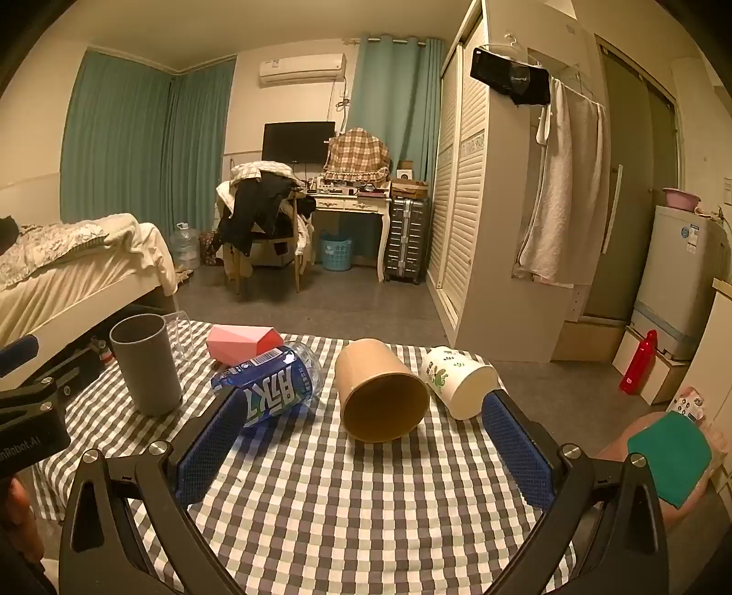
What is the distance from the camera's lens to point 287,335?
1.461ft

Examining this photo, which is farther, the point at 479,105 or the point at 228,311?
the point at 228,311

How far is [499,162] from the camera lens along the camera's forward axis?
3.235 ft

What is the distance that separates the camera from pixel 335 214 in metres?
2.598

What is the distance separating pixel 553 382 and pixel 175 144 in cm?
433.9

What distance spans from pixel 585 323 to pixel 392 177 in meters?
2.005

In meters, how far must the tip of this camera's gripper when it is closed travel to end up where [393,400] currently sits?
0.188

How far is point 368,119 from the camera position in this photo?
89.60 inches

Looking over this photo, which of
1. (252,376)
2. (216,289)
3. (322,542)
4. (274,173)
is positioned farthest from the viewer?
(216,289)

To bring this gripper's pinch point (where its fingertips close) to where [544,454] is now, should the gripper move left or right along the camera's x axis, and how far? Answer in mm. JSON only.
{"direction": "right", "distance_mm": 48}

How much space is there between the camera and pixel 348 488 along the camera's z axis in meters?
0.211

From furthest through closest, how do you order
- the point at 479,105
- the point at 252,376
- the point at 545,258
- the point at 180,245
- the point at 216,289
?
the point at 180,245, the point at 216,289, the point at 479,105, the point at 545,258, the point at 252,376

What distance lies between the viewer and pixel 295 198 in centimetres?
173.3

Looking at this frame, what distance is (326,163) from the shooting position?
7.636 ft

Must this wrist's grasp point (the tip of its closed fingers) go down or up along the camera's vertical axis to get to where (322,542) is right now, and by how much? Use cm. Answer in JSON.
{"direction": "down", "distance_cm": 14.2}

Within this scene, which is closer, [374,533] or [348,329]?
[374,533]

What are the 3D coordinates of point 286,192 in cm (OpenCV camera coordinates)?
(-47.6, -68.1, 153.5)

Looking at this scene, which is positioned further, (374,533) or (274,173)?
(274,173)

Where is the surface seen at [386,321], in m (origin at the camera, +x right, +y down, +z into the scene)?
(0.125, 0.090, 1.717)

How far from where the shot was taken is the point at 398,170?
239.1 cm

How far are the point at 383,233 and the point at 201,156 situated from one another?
2.407m

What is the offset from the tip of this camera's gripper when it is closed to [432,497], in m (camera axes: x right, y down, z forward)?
(0.057, 0.131, 0.073)

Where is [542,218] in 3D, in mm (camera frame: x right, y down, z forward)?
(785, -394, 1034)

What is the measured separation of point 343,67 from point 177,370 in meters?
2.971

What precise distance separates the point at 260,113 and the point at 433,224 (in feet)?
7.079

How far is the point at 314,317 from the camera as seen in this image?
1696mm

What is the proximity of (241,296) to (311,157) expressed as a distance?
151.7 centimetres
